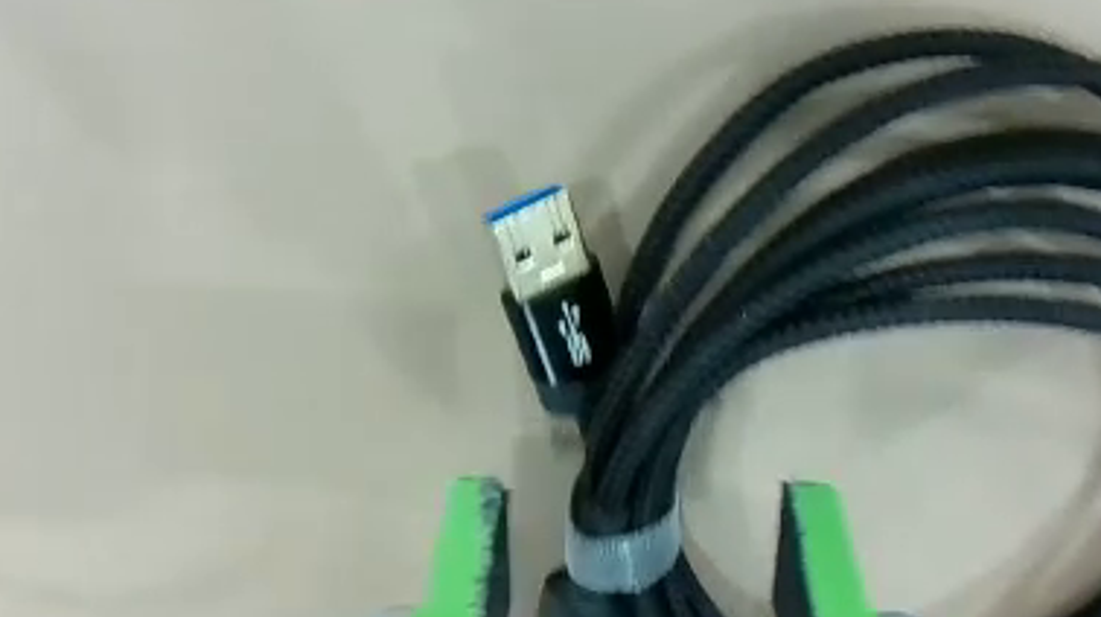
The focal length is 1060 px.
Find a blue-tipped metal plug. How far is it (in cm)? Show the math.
Location: (549, 283)
Edges: (523, 199), (587, 392)
Span in pixels = √((587 − 523)² + (392 − 199)²) = 203 px
Physical span ≈ 3.1 cm
Depth = focal length × physical span / span in pixels = 1060 × 3.1 / 203 = 16.2 cm
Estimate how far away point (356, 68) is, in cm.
14.8
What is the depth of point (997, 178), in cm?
13.5
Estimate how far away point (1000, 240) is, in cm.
15.0
